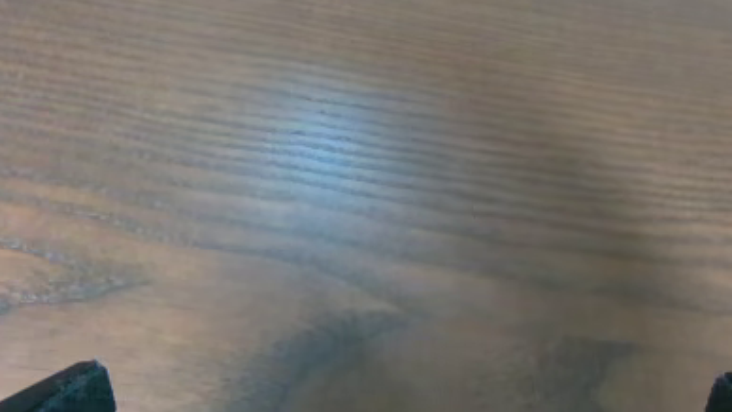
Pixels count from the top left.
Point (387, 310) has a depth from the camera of 19 cm.
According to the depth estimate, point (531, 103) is 24 cm from the camera.
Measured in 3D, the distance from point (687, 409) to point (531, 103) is 12 cm.
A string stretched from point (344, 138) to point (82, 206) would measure 9 cm.
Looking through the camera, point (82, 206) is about 19 cm away.
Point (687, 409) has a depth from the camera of 19 cm.
